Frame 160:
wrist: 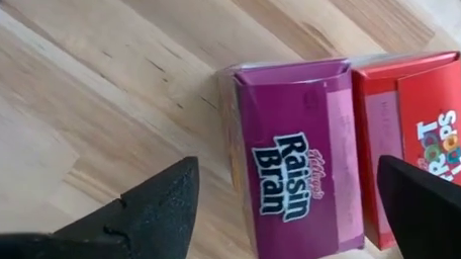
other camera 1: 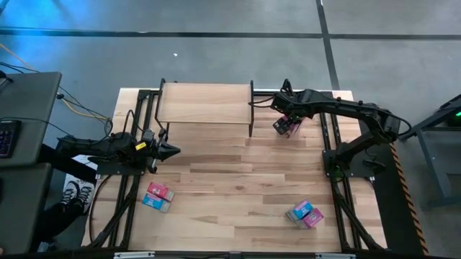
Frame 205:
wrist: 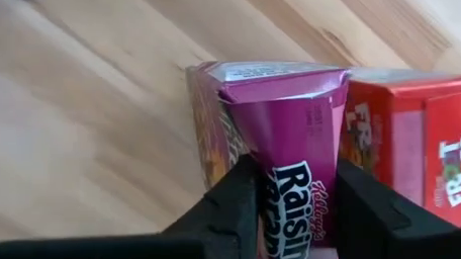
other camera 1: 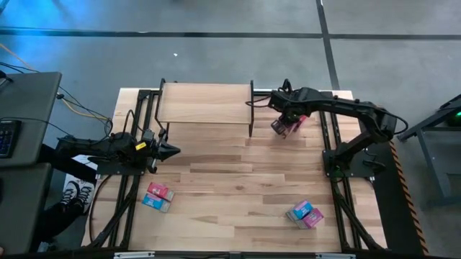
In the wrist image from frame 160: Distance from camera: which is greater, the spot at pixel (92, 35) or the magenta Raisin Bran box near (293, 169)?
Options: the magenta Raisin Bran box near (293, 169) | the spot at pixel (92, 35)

the spot at pixel (92, 35)

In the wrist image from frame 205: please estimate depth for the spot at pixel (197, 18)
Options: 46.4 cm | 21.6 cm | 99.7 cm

21.6 cm

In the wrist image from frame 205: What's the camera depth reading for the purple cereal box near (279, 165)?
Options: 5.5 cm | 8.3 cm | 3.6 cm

8.3 cm

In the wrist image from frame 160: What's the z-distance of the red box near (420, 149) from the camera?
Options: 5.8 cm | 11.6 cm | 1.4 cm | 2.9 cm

11.6 cm

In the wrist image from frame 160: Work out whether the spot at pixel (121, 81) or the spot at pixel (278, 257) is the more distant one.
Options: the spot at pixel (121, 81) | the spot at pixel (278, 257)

the spot at pixel (121, 81)

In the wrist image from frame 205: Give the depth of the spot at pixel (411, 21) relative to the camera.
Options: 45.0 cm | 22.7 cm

22.7 cm

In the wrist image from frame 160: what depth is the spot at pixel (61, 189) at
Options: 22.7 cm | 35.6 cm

22.7 cm

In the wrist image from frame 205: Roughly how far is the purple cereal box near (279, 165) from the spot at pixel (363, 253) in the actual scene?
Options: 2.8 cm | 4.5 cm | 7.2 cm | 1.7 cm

2.8 cm

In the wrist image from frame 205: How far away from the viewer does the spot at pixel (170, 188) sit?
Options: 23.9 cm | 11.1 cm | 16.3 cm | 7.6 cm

23.9 cm

